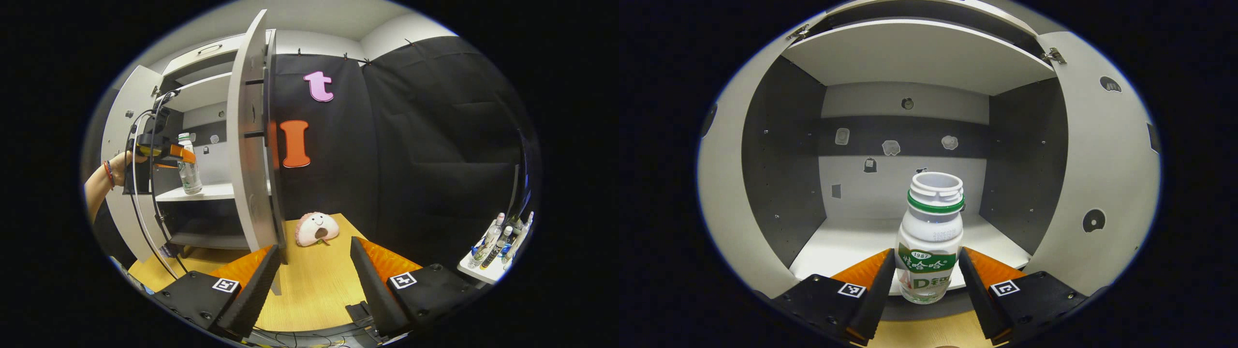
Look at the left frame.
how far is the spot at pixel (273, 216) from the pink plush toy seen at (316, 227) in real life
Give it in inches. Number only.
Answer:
10.0
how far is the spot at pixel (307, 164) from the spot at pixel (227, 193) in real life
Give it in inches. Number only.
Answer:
21.8
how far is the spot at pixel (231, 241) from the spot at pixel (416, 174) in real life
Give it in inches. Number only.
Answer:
37.7
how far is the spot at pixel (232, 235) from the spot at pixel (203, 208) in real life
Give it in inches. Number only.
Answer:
12.9
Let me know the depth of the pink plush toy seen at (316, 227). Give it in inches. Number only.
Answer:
24.2
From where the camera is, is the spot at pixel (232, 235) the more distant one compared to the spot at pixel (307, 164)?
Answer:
No
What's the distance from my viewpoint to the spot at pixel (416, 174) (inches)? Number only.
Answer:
28.1
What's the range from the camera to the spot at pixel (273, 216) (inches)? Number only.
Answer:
17.0
